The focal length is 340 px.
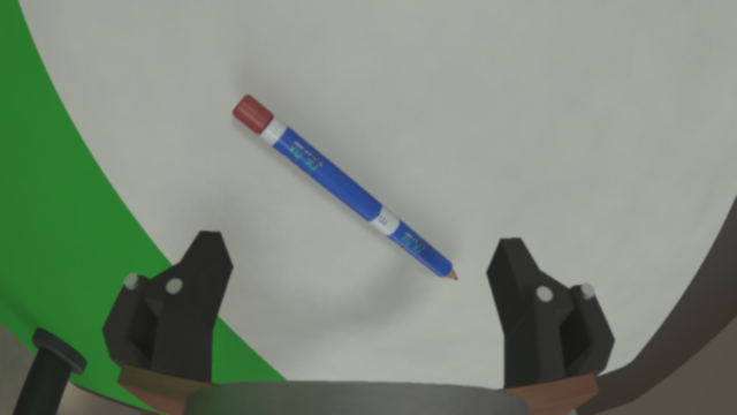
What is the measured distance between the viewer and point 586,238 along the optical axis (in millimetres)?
156

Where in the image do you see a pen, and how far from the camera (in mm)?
(339, 183), 124 mm

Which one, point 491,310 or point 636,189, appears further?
point 491,310

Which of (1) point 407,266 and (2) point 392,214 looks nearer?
(2) point 392,214

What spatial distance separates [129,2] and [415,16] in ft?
0.332

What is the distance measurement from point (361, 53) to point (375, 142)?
34 millimetres

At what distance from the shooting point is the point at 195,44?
0.317 ft

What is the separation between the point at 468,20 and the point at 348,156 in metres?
0.066

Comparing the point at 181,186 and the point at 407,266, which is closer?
the point at 181,186

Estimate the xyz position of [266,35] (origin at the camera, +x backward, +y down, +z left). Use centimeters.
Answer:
(-9.7, -5.6, 3.3)

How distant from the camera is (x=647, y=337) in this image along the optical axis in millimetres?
257

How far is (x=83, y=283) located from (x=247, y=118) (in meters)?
0.217

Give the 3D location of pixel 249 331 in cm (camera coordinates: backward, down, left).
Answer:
(-21.2, 8.5, 8.2)

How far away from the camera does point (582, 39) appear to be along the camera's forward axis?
0.307 ft

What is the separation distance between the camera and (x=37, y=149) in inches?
4.62

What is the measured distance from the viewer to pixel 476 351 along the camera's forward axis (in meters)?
0.231

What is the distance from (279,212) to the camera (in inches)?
5.68

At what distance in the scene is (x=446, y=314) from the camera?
196 millimetres
